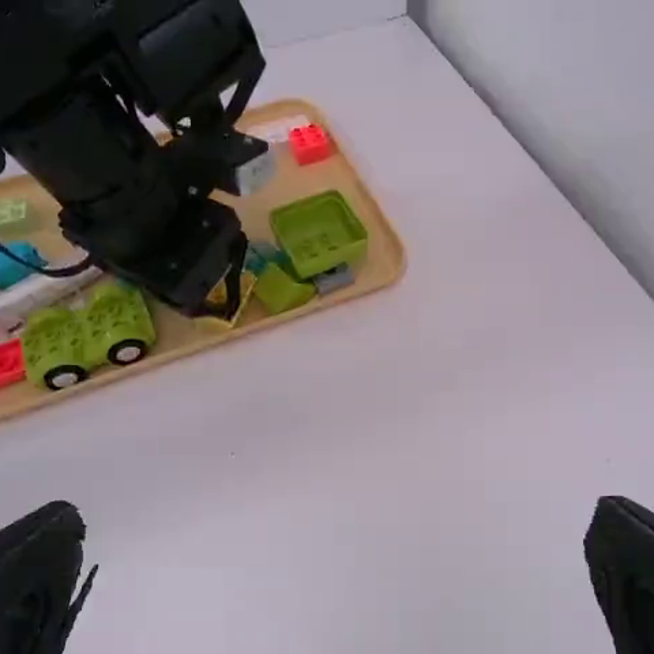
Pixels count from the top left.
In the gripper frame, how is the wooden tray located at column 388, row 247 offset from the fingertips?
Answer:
4.5 cm to the right / 6.2 cm down / 37.8 cm forward
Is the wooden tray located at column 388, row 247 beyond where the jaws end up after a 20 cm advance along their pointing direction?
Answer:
yes
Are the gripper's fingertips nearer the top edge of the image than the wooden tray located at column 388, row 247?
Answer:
no
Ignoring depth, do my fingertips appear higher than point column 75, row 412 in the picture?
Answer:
no
